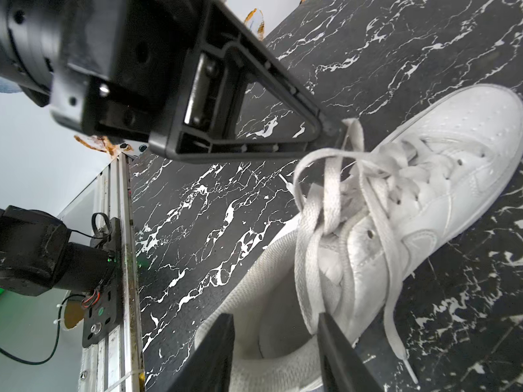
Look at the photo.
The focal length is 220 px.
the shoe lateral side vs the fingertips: right
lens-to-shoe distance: 12.8 centimetres
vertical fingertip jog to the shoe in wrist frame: up: 3.6 centimetres
